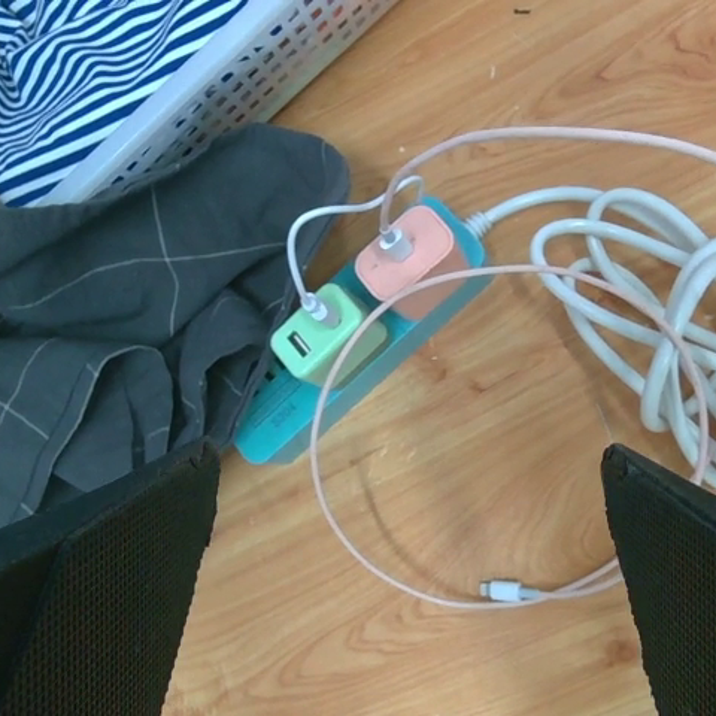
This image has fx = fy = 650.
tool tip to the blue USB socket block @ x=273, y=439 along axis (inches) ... 3.8
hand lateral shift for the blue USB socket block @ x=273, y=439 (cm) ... left: 6.9
